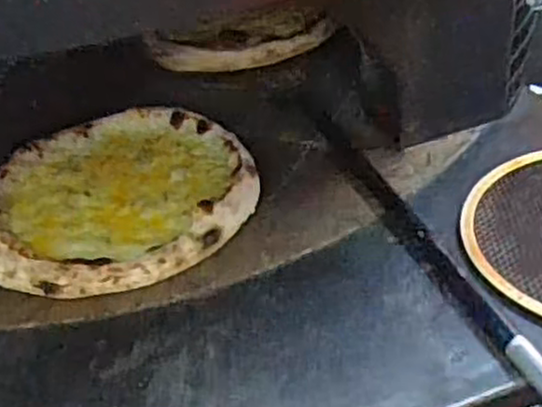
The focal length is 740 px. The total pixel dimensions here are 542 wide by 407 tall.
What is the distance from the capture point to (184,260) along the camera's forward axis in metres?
0.655

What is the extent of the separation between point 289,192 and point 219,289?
0.142m

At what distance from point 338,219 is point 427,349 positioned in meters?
0.173

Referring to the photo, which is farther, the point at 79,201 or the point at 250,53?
the point at 250,53

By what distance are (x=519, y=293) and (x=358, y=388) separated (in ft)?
0.494

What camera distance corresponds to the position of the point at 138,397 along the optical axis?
0.559m

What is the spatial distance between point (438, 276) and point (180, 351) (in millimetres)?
216

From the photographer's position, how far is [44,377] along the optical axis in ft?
1.912

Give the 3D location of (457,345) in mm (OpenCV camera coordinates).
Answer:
(138, 105, 553)

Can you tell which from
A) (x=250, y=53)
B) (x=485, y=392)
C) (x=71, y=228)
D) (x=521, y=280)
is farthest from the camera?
(x=250, y=53)

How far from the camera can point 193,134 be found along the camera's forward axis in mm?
812

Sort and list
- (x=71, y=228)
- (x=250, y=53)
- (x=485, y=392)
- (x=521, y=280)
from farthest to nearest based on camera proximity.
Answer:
(x=250, y=53) → (x=71, y=228) → (x=521, y=280) → (x=485, y=392)

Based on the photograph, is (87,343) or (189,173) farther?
(189,173)

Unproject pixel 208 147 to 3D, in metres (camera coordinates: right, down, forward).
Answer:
(-0.067, -0.060, 0.793)

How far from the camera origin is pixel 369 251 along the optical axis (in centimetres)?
64.8

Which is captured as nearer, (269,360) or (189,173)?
(269,360)

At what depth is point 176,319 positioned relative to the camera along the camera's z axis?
0.615 meters

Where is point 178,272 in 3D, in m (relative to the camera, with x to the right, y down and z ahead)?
(-0.081, 0.060, 0.652)

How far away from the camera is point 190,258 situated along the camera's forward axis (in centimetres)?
65.8

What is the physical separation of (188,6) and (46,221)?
40.2 cm

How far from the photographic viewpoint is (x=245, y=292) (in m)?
0.629

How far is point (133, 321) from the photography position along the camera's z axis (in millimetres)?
617

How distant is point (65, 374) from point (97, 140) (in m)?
0.321
